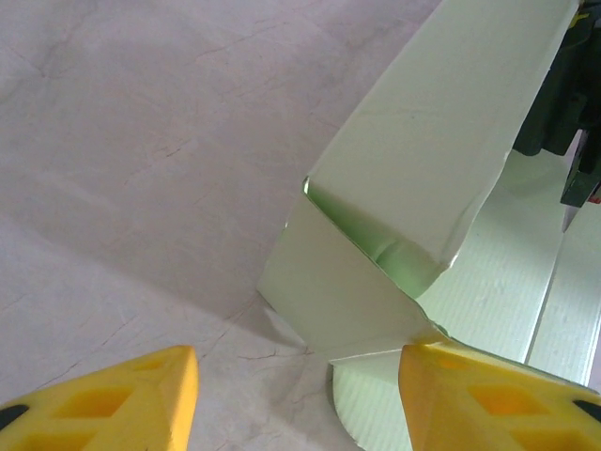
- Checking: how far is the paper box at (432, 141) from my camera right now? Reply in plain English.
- The camera is 86 mm from the paper box at (432, 141).
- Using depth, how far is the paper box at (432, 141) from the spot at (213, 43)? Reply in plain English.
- I get 167 mm.
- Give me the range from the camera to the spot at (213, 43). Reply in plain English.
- About 208 mm from the camera.
